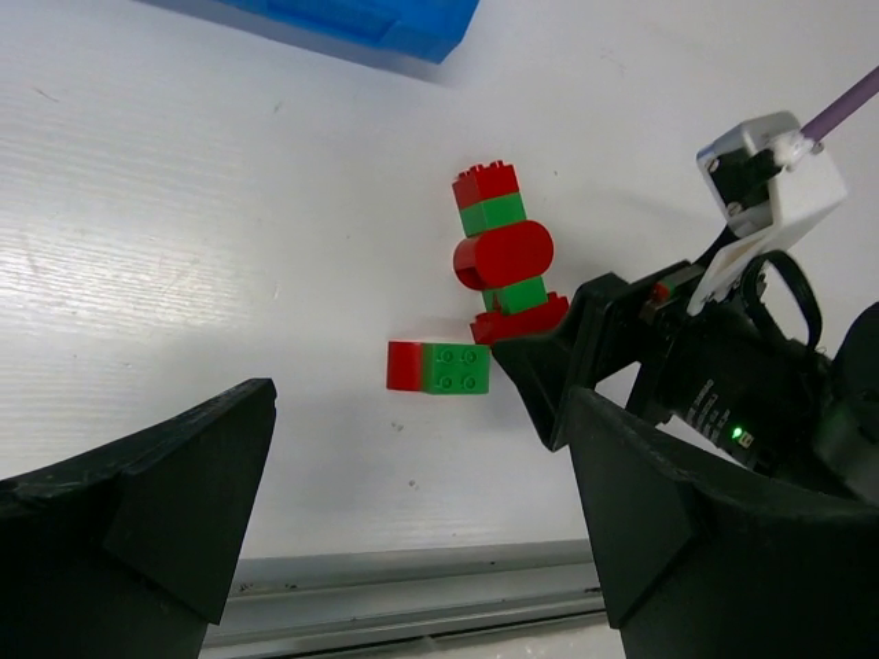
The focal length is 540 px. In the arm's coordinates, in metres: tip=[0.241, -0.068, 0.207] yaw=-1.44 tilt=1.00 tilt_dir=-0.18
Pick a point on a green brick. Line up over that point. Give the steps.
Green brick: at (456, 367)
Where the gripper would land: (289, 374)
Offset right in the image ≈ 0.094 m
Offset up in the image ≈ 0.006 m
Image right, in the arm's axes = (cos(yaw), sin(yaw)) = (cos(-1.44), sin(-1.44)) = (0.130, -0.991)
Image up, in the arm's axes = (-sin(yaw), cos(yaw)) = (0.991, 0.130)
Move = offset right × image right + offset up × image up = 0.094 × (0.130, -0.991) + 0.006 × (0.991, 0.130) = (0.018, -0.092) m
New position = tip + move = (0.241, -0.068) + (0.018, -0.092) = (0.259, -0.160) m
Distance to move = √(0.018² + (-0.092)²) = 0.094 m
Lined up to begin with (within 0.02 m)? 0.094 ≥ 0.02, so no
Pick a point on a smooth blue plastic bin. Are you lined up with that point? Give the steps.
Smooth blue plastic bin: at (419, 28)
Where the gripper would land: (289, 374)
Offset right in the image ≈ 0.056 m
Offset up in the image ≈ 0.199 m
Image right, in the arm's axes = (cos(yaw), sin(yaw)) = (cos(-1.44), sin(-1.44)) = (0.130, -0.991)
Image up, in the arm's axes = (-sin(yaw), cos(yaw)) = (0.991, 0.130)
Move = offset right × image right + offset up × image up = 0.056 × (0.130, -0.991) + 0.199 × (0.991, 0.130) = (0.204, -0.030) m
New position = tip + move = (0.241, -0.068) + (0.204, -0.030) = (0.445, -0.098) m
Distance to move = √(0.204² + (-0.030)²) = 0.206 m
Lined up (within 0.02 m)? 0.206 ≥ 0.02, so no
